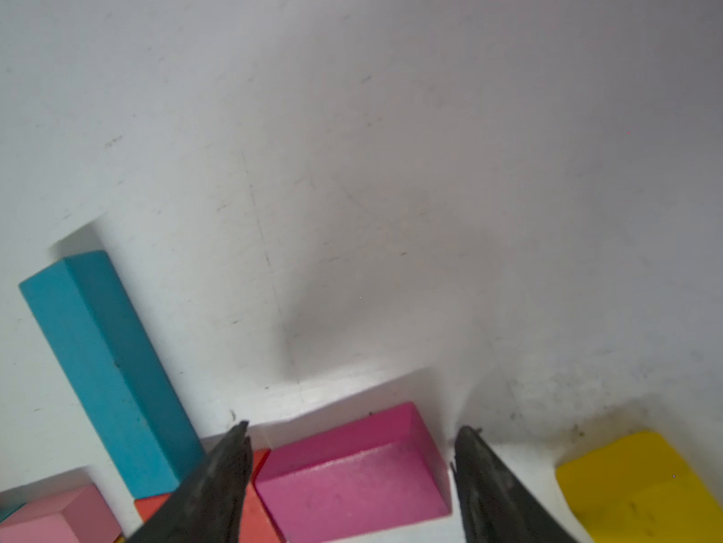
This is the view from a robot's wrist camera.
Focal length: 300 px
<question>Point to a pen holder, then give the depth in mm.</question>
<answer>I'd need a view that shows the pen holder, and this one doesn't.</answer>
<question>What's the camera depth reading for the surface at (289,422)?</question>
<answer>roughly 111 millimeters</answer>
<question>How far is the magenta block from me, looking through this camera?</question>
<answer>roughly 94 millimeters</answer>
